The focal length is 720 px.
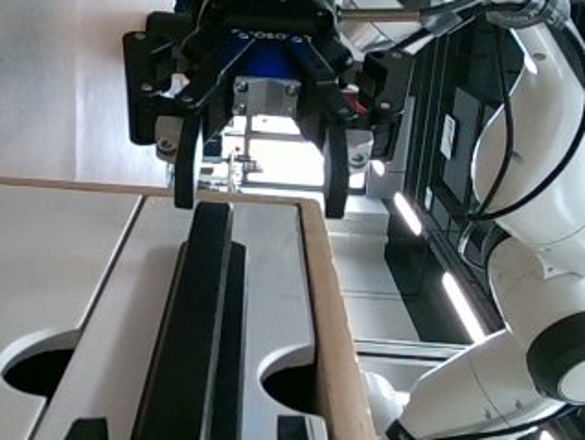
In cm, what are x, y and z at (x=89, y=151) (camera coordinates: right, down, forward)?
(-21.3, -7.1, 73.1)

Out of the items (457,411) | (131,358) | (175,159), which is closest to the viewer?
(131,358)

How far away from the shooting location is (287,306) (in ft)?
0.899

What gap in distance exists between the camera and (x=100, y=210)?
0.339m

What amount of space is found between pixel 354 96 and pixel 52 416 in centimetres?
21.2

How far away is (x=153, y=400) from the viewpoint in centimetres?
17.2

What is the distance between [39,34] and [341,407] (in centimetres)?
42.2

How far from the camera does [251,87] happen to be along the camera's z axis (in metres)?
0.342

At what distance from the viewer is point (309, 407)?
0.234 metres

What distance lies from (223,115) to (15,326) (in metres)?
0.144

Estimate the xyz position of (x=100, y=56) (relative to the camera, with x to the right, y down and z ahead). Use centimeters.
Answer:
(-20.8, -17.7, 75.1)

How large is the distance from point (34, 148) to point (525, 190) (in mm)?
404

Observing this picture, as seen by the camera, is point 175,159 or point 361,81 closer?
point 175,159

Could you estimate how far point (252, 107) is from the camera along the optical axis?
0.351m

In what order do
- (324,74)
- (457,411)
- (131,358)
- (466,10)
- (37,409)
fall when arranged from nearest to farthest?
(37,409)
(131,358)
(324,74)
(466,10)
(457,411)

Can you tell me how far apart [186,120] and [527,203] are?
15.35 inches

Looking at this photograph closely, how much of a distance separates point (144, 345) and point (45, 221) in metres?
0.114

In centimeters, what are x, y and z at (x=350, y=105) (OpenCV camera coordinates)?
(2.6, -5.3, 32.9)

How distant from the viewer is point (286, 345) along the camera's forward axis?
0.816 feet

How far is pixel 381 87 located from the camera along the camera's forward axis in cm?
37.5

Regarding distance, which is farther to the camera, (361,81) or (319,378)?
(361,81)

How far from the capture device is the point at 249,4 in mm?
331

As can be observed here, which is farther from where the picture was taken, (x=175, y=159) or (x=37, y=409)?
(x=175, y=159)
